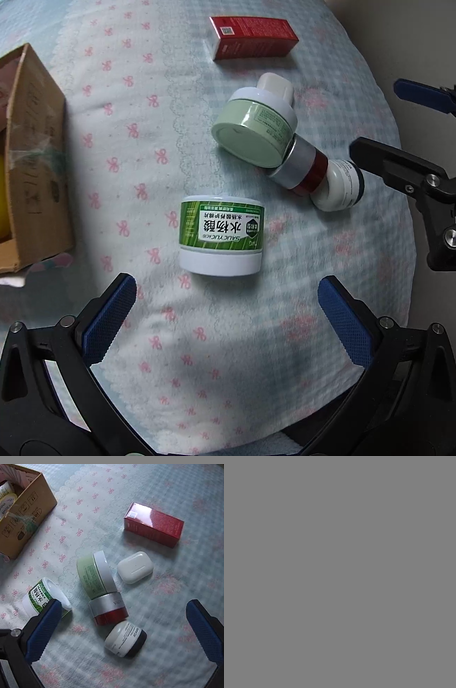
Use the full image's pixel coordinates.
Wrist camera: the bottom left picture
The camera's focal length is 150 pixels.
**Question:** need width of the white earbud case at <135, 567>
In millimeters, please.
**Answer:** Probably around 58 millimeters.

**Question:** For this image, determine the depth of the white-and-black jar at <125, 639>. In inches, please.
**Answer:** Roughly 7 inches from the viewpoint.

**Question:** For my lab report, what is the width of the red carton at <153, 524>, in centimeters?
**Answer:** About 6 centimeters across.

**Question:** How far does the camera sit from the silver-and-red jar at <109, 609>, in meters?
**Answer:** Looks like 0.20 meters.

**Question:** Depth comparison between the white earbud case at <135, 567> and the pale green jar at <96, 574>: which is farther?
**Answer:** It's the white earbud case.

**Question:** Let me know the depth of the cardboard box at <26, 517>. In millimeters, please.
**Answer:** It's 239 millimeters away.

